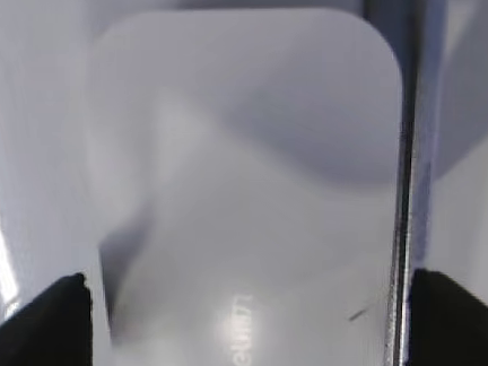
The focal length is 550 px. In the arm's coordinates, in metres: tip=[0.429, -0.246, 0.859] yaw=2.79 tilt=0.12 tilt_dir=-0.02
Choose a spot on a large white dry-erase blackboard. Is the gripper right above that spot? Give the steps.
Large white dry-erase blackboard: pixel (409, 166)
Spot straight below the gripper: (246, 308)
Error right in the image ≈ 0.036 m
Error up in the image ≈ 0.024 m
Image right, in the arm's axes = (cos(yaw), sin(yaw)) = (cos(2.79), sin(2.79)) = (-0.939, 0.344)
Image up, in the arm's axes = (-sin(yaw), cos(yaw)) = (-0.344, -0.939)
Move = error right × image right + error up × image up = 0.036 × (-0.939, 0.344) + 0.024 × (-0.344, -0.939) = (-0.042, -0.010) m
New position = tip + move = (0.429, -0.246) + (-0.042, -0.010) = (0.387, -0.256) m
Distance to move = √((-0.042)² + (-0.010)²) = 0.043 m
Lined up (within 0.02 m)? 0.043 ≥ 0.02, so no
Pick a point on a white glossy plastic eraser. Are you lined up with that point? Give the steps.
White glossy plastic eraser: pixel (244, 246)
Spot straight below the gripper: (246, 308)
Error right in the image ≈ 0.000 m
Error up in the image ≈ 0.018 m
Image right, in the arm's axes = (cos(yaw), sin(yaw)) = (cos(2.79), sin(2.79)) = (-0.939, 0.344)
Image up, in the arm's axes = (-sin(yaw), cos(yaw)) = (-0.344, -0.939)
Move = error right × image right + error up × image up = 0.000 × (-0.939, 0.344) + 0.018 × (-0.344, -0.939) = (-0.006, -0.017) m
New position = tip + move = (0.429, -0.246) + (-0.006, -0.017) = (0.423, -0.263) m
Distance to move = √((-0.006)² + (-0.017)²) = 0.018 m
Lined up (within 0.02 m)? 0.018 < 0.02, so yes
